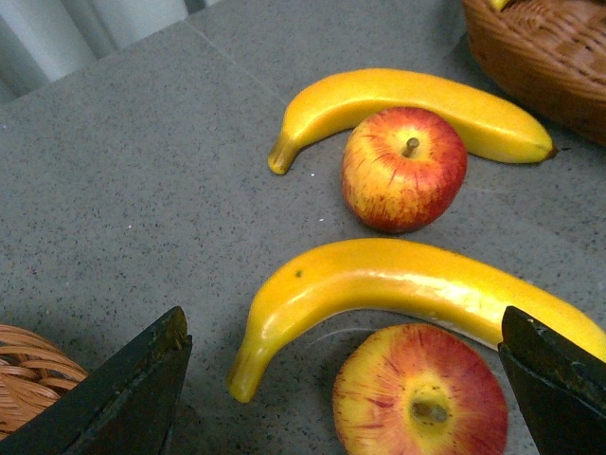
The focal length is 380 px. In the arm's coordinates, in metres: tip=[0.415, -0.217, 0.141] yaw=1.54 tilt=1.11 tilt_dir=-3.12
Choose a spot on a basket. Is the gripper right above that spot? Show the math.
Basket: at (540, 47)
Where the gripper would land: (335, 373)
Offset right in the image ≈ 0.138 m
Offset up in the image ≈ 0.195 m
Image right, in the arm's axes = (cos(yaw), sin(yaw)) = (cos(1.54), sin(1.54)) = (0.031, 1.000)
Image up, in the arm's axes = (-sin(yaw), cos(yaw)) = (-1.000, 0.031)
Move = offset right × image right + offset up × image up = 0.138 × (0.031, 1.000) + 0.195 × (-1.000, 0.031) = (-0.191, 0.144) m
New position = tip + move = (0.415, -0.217) + (-0.191, 0.144) = (0.224, -0.073) m
Length of the move = √((-0.191)² + 0.144²) = 0.239 m
Lined up (within 0.02 m)? 0.239 ≥ 0.02, so no
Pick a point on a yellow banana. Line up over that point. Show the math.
Yellow banana: at (430, 283)
Where the gripper would land: (335, 373)
Offset right in the image ≈ 0.051 m
Offset up in the image ≈ 0.048 m
Image right, in the arm's axes = (cos(yaw), sin(yaw)) = (cos(1.54), sin(1.54)) = (0.031, 1.000)
Image up, in the arm's axes = (-sin(yaw), cos(yaw)) = (-1.000, 0.031)
Move = offset right × image right + offset up × image up = 0.051 × (0.031, 1.000) + 0.048 × (-1.000, 0.031) = (-0.046, 0.052) m
New position = tip + move = (0.415, -0.217) + (-0.046, 0.052) = (0.369, -0.165) m
Length of the move = √((-0.046)² + 0.052²) = 0.069 m
Already lined up (within 0.02 m)? 0.069 ≥ 0.02, so no
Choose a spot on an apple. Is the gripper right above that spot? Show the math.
Apple: at (404, 156)
Where the gripper would land: (335, 373)
Offset right in the image ≈ 0.042 m
Offset up in the image ≈ 0.111 m
Image right, in the arm's axes = (cos(yaw), sin(yaw)) = (cos(1.54), sin(1.54)) = (0.031, 1.000)
Image up, in the arm's axes = (-sin(yaw), cos(yaw)) = (-1.000, 0.031)
Move = offset right × image right + offset up × image up = 0.042 × (0.031, 1.000) + 0.111 × (-1.000, 0.031) = (-0.110, 0.045) m
New position = tip + move = (0.415, -0.217) + (-0.110, 0.045) = (0.305, -0.172) m
Length of the move = √((-0.110)² + 0.045²) = 0.119 m
Lined up (within 0.02 m)? 0.119 ≥ 0.02, so no
